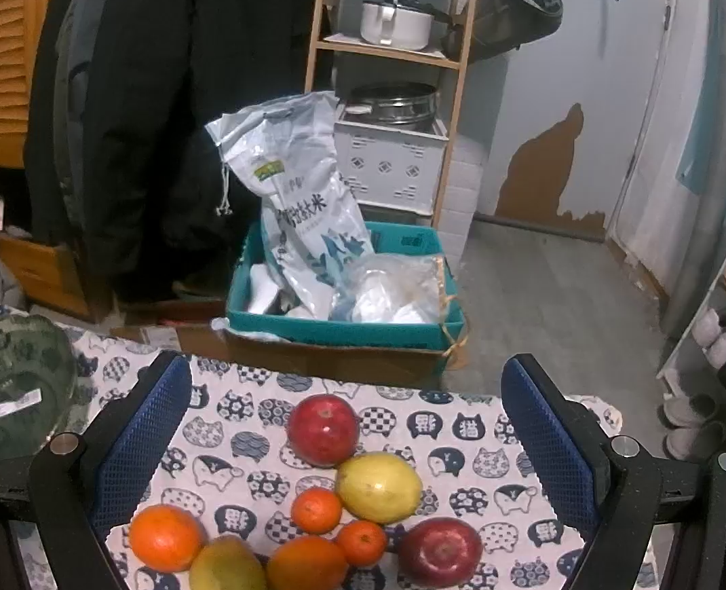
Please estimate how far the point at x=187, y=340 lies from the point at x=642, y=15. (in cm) 193.4
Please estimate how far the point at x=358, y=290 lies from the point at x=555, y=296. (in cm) 99.2
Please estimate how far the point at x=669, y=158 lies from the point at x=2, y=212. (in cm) 234.4
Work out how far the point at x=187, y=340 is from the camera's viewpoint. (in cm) 81.0
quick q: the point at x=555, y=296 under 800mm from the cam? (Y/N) N
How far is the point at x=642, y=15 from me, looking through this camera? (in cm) 111.7
